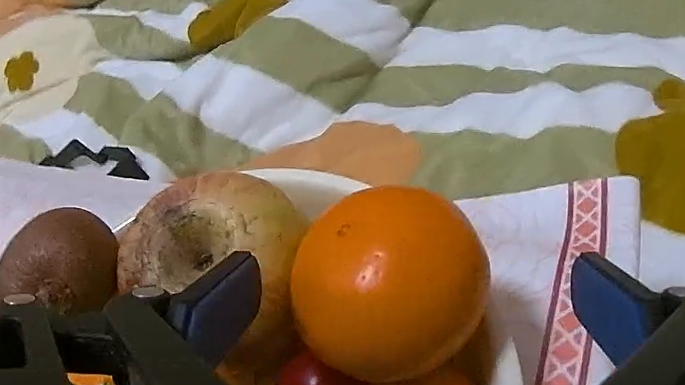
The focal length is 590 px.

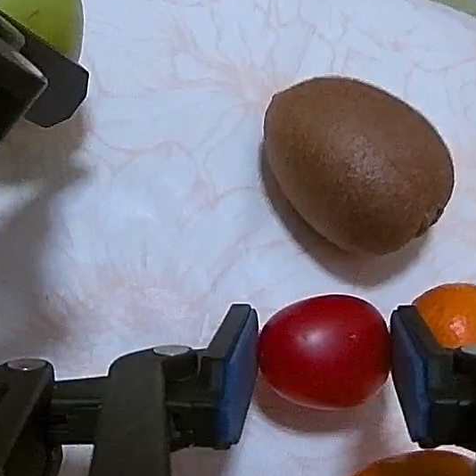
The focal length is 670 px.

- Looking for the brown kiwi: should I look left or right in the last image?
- right
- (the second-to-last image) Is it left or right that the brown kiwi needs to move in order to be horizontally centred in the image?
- right
